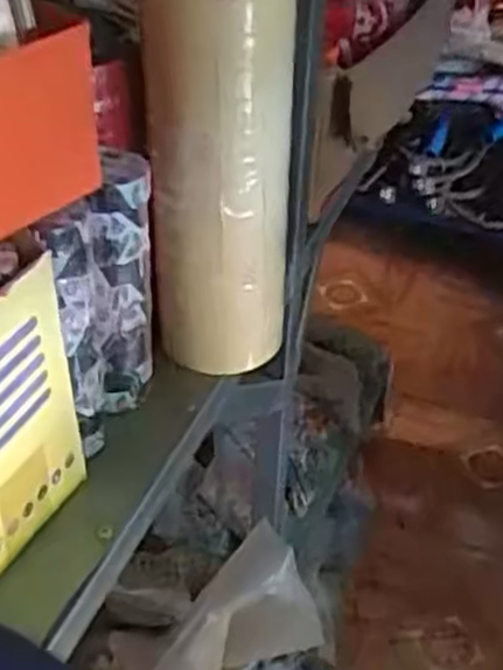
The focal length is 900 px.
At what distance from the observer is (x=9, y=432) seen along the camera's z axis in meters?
0.497

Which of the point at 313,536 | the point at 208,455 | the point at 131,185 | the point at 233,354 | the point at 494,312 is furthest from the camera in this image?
the point at 494,312

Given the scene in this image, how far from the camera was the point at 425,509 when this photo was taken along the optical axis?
1.733 metres

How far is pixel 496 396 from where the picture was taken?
1934mm

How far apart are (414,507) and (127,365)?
122.5 centimetres

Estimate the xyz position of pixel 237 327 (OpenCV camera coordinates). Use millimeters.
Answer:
(-10, -5, 662)

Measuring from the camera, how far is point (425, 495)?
68.04 inches

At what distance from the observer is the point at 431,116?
230.0 cm

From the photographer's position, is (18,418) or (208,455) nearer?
(18,418)

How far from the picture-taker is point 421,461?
1707mm

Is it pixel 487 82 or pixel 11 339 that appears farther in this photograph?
pixel 487 82

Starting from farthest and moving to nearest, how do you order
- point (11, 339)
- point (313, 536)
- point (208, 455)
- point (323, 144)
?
point (313, 536) → point (208, 455) → point (323, 144) → point (11, 339)

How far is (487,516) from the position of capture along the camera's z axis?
1718 mm

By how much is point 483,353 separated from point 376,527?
0.584 metres

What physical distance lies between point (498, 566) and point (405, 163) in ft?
2.864

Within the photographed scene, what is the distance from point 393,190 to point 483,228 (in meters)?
0.216

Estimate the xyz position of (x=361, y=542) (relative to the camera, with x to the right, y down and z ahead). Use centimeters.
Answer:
(18.7, 35.4, 150.1)

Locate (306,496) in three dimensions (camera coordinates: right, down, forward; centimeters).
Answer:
(8.0, 23.8, 129.7)

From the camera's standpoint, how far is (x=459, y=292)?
2010 millimetres

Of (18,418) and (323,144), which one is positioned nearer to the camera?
(18,418)

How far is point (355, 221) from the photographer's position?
2032mm

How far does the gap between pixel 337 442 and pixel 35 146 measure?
40.55 inches

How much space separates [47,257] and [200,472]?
0.743 m
